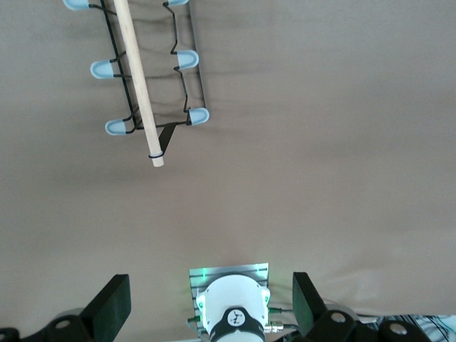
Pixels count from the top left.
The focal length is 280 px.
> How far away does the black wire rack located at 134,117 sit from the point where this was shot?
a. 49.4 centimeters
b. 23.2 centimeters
a. 49.4 centimeters
